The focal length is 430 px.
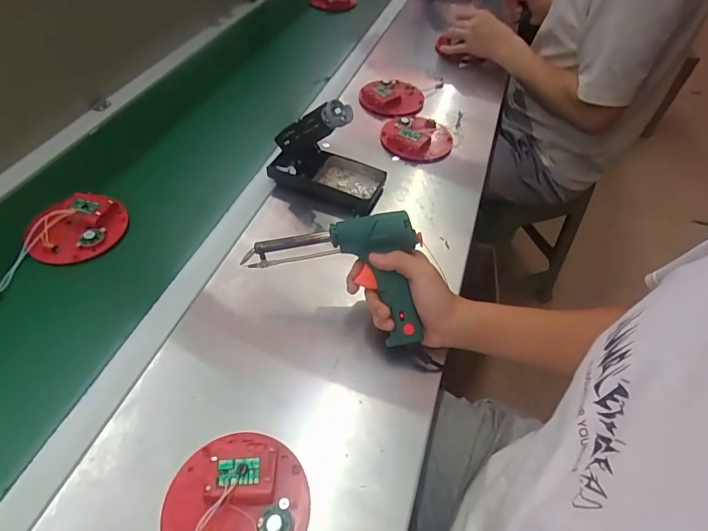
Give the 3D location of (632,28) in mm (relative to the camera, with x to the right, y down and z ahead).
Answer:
(428, -364, 666)

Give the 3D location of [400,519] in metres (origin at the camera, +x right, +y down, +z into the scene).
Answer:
(0.042, 0.228, 0.388)

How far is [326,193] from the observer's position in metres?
0.63

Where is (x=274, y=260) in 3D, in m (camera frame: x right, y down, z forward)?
(-0.088, -0.005, 0.480)

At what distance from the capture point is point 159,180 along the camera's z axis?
42.70 inches

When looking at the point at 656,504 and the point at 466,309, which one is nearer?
the point at 656,504

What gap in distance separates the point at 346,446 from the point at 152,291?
964mm

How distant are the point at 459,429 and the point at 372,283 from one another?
24.3cm

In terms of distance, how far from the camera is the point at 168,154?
1.03 m

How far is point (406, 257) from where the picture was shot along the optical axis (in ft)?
1.48

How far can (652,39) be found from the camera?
0.67 meters

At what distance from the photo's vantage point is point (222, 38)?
92.4cm

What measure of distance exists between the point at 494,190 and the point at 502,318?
0.54m

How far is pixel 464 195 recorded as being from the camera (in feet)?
2.15

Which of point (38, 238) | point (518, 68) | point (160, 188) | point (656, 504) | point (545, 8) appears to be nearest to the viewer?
point (656, 504)

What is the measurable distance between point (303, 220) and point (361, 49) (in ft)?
1.65

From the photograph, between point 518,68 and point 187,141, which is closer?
point 518,68

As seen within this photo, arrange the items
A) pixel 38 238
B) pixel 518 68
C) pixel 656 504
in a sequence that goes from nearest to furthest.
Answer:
1. pixel 656 504
2. pixel 38 238
3. pixel 518 68

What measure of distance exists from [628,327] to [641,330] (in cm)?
1.3

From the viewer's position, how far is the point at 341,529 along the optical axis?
379mm

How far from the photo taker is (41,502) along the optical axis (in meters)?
0.37

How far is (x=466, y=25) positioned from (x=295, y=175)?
1.717ft

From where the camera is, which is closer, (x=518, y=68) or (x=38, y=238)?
(x=38, y=238)
